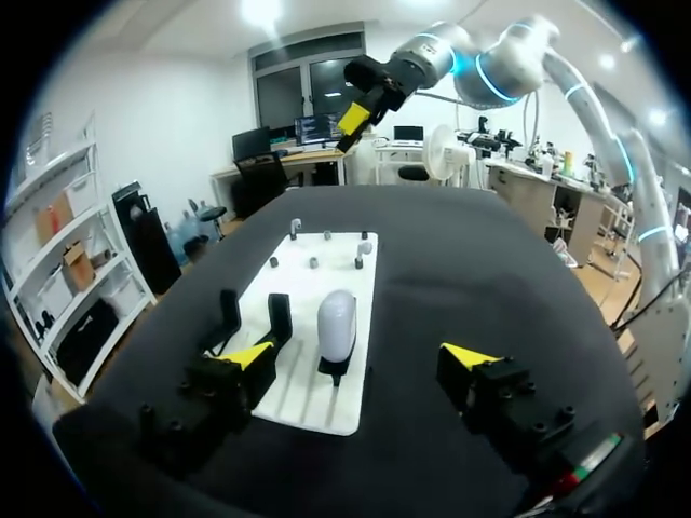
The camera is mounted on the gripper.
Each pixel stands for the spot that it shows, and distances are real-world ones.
the spot at (206, 144) to the spot at (534, 172) straight line: 3.3 m.
depth at the spot at (206, 144): 2.0 m.
farther from camera (the spot at (206, 173) vs the spot at (506, 173)): The spot at (206, 173).
camera depth of the spot at (258, 376): 0.1 m.
depth to the spot at (534, 172): 1.1 m.
depth diff the spot at (294, 150) - the spot at (172, 200): 0.7 m.
spatial distance the spot at (506, 173) to the spot at (172, 200): 2.9 m.
